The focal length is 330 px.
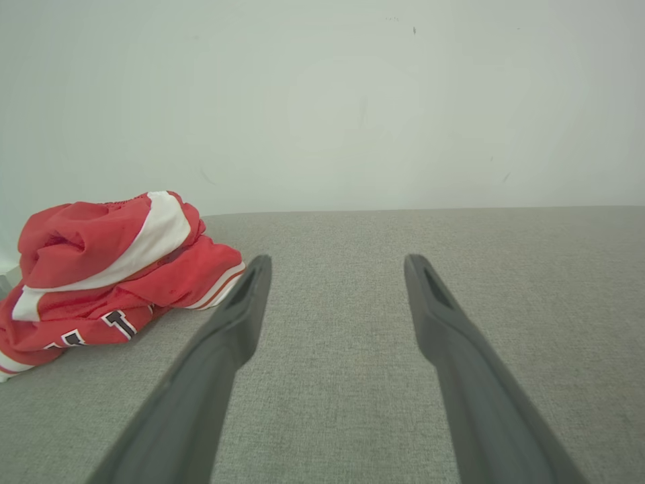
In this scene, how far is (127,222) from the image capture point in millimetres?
262

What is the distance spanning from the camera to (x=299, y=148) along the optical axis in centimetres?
63.7

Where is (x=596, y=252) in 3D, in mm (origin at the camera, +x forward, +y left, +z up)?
(323, -289, -11)

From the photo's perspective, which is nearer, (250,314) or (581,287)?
(250,314)

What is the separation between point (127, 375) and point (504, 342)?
0.292m

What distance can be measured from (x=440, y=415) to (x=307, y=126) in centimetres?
54.4

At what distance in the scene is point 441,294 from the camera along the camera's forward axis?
8.6 centimetres

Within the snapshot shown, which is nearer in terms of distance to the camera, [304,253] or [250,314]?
[250,314]

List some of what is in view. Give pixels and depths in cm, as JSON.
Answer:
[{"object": "garment", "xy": [104, 276], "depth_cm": 25.3}]

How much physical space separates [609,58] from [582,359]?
1.868 ft

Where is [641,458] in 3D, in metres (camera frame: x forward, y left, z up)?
(0.161, -0.181, -0.123)

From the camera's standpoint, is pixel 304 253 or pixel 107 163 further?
pixel 107 163

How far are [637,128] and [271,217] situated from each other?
66.7 cm

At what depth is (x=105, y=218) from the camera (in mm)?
256

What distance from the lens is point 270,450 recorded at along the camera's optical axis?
0.632 feet

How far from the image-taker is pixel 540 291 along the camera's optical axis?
10.89 inches

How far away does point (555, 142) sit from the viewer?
57.7cm

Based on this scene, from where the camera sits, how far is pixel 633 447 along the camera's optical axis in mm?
167
